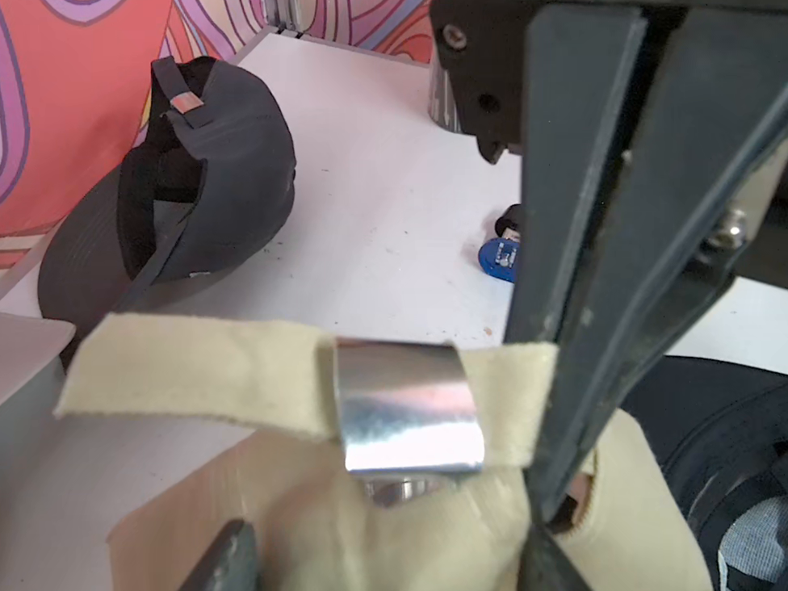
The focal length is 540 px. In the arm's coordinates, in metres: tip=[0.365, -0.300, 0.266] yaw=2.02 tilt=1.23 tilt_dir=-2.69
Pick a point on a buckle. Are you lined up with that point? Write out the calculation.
Buckle: at (406, 413)
Spot straight below the gripper: (379, 553)
Error right in the picture ≈ 0.004 m
Error up in the picture ≈ 0.008 m
Picture right, in the arm's axes = (cos(yaw), sin(yaw)) = (cos(2.02), sin(2.02)) = (-0.434, 0.901)
Picture up, in the arm's axes = (-sin(yaw), cos(yaw)) = (-0.901, -0.434)
Move = error right × picture right + error up × picture up = 0.004 × (-0.434, 0.901) + 0.008 × (-0.901, -0.434) = (-0.009, 0.000) m
Target = tip + move = (0.365, -0.300) + (-0.009, 0.000) = (0.356, -0.300) m
Length of the move = √((-0.009)² + 0.000²) = 0.009 m
Lined up (within 0.02 m)? 0.009 < 0.02, so yes
